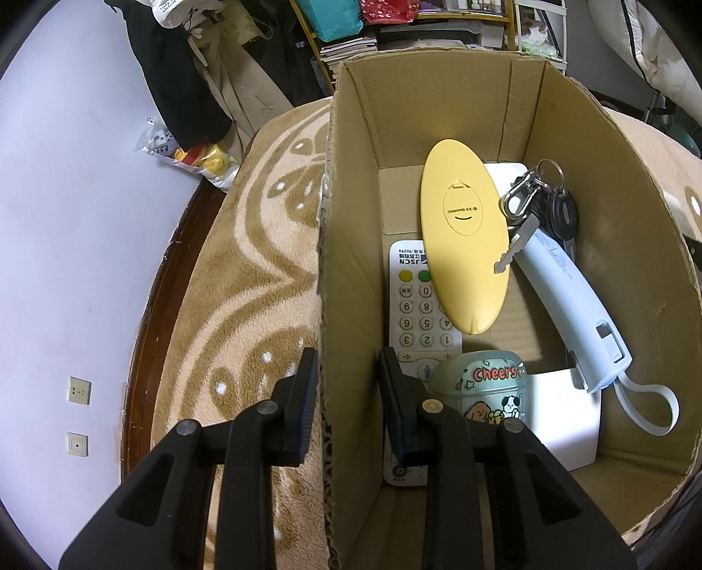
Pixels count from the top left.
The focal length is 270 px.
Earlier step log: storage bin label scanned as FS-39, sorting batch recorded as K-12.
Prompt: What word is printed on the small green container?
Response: Cheers

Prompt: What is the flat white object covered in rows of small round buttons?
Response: A remote control

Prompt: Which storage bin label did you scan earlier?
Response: The storage bin label I scanned was FS-39.

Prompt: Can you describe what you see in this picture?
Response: A black gripper is at the edge of an open cardboard box that holds a remote control, keys, a yellow oval object and other small items, resting on a brown and cream patterned fabric.

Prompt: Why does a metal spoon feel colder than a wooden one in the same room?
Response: Metal conducts heat away from the skin faster than wood does.

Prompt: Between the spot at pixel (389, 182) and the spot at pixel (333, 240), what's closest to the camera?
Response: That would be the spot at pixel (333, 240).

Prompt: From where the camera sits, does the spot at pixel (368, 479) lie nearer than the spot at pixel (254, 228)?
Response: yep

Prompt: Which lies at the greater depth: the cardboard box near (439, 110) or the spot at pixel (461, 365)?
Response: The cardboard box near (439, 110) is the farther one.

